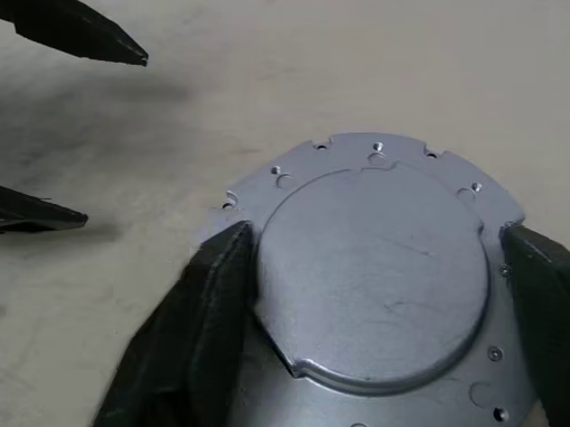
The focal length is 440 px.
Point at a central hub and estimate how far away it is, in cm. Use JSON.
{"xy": [374, 267], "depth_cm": 9.9}
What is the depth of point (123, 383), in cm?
6.2
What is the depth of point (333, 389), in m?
0.085
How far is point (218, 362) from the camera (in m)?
0.074
